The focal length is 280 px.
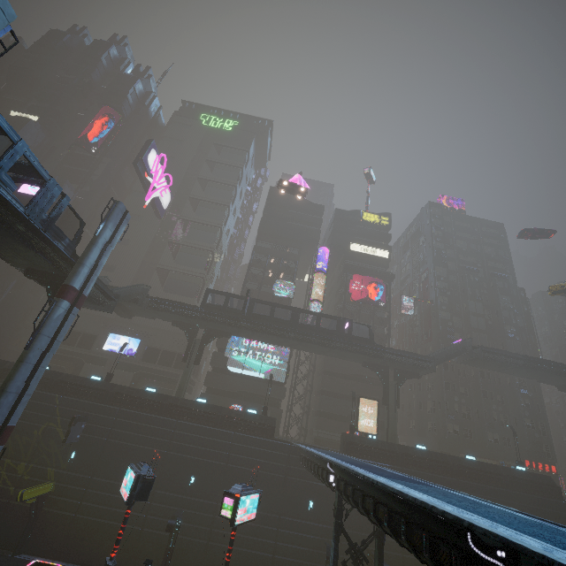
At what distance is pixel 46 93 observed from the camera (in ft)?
214

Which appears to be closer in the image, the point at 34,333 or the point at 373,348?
the point at 34,333

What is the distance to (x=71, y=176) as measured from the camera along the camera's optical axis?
2334 inches

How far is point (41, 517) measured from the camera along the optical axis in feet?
81.3

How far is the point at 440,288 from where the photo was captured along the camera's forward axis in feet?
168

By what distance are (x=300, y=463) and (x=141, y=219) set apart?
52.1 metres

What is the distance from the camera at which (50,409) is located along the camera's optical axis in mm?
28422

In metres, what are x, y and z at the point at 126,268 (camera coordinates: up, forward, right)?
(2.70, 52.38, -29.05)

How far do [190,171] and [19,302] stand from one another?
4069cm

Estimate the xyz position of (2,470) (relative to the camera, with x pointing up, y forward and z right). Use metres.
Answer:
(-17.15, 25.95, -25.75)

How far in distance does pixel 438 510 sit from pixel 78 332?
2158 inches

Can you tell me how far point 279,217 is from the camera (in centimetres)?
5625

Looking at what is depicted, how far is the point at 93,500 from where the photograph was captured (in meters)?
25.7

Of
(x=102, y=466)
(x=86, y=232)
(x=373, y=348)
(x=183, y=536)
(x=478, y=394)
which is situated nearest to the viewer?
(x=183, y=536)

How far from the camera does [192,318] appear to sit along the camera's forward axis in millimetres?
35625

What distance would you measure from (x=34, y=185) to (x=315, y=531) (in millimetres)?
36916

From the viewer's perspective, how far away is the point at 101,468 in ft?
88.4

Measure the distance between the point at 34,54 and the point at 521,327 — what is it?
417 feet

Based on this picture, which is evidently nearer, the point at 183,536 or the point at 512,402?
the point at 183,536

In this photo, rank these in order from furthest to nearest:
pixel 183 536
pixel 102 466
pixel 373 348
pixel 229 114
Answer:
1. pixel 229 114
2. pixel 373 348
3. pixel 102 466
4. pixel 183 536

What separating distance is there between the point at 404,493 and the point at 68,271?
24.7m

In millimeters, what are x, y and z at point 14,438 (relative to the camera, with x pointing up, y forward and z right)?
(-14928, 27219, -25815)

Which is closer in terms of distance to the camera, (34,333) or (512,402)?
(34,333)
